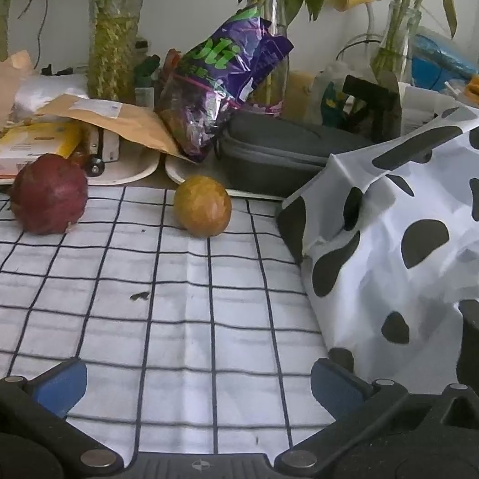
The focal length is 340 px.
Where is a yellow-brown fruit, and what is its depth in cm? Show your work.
Position in the image: (203, 204)
Edge pixels: (181, 184), (225, 228)
Size in the image = √((225 − 181)² + (228 − 184)²) = 62 px
True size ≈ 5.8 cm
Depth = focal length × true size / size in the image = 340 × 5.8 / 62 = 31.8 cm
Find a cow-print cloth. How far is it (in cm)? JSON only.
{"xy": [428, 243], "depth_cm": 23.7}
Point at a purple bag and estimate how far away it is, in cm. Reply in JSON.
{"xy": [213, 80], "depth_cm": 36.0}
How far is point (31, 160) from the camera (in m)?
0.359
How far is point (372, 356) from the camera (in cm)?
22.1
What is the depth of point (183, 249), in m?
0.309
